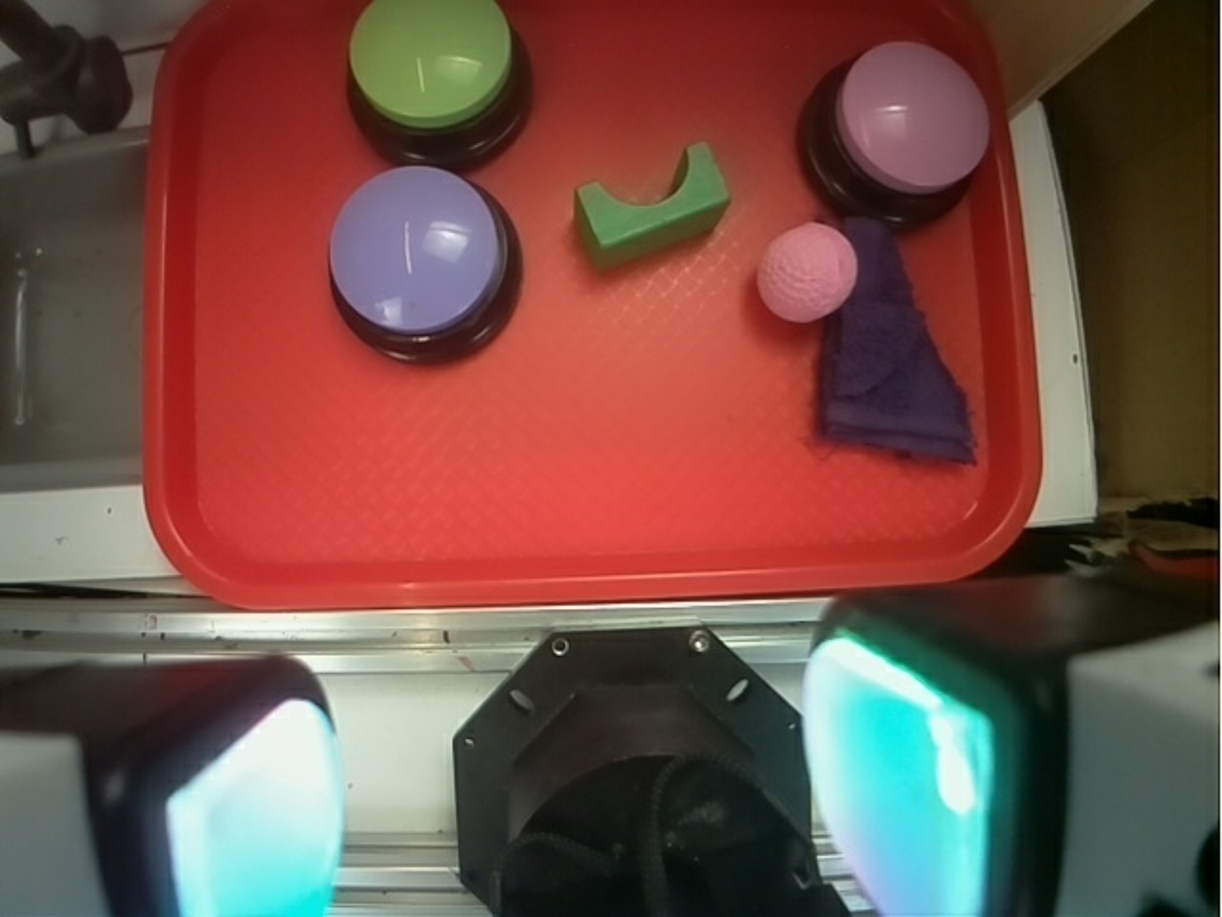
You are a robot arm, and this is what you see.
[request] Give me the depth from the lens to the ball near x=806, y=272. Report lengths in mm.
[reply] Depth: 262 millimeters.
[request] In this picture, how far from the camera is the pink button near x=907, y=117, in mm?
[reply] It's about 261 millimeters away.
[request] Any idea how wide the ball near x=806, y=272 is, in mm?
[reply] My estimate is 42 millimeters.
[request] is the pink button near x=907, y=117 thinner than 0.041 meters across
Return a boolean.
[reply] False
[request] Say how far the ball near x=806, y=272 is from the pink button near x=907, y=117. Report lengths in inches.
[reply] They're about 3 inches apart.
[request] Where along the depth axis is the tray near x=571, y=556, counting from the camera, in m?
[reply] 0.29 meters or so.
